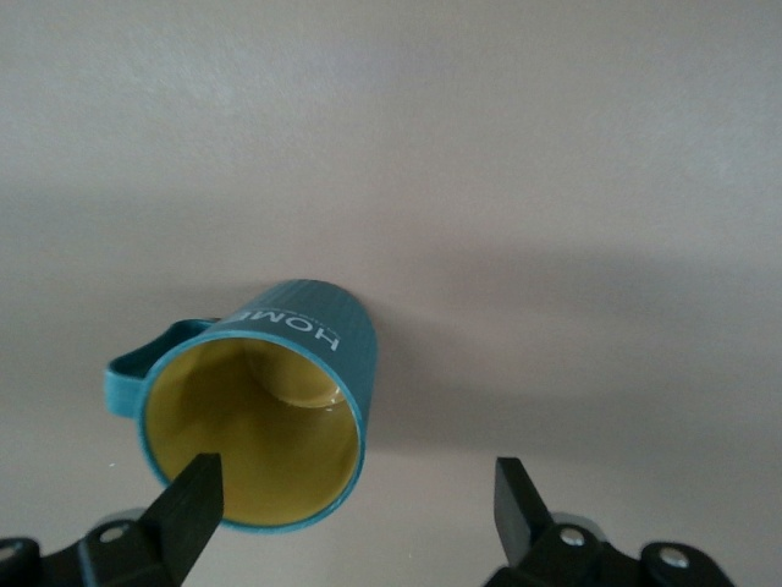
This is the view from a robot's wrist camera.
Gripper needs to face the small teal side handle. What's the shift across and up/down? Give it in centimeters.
9.8 left; 2.5 up
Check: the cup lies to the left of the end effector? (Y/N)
Y
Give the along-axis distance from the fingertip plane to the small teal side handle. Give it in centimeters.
3.2
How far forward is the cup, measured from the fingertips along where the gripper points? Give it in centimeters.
10.5
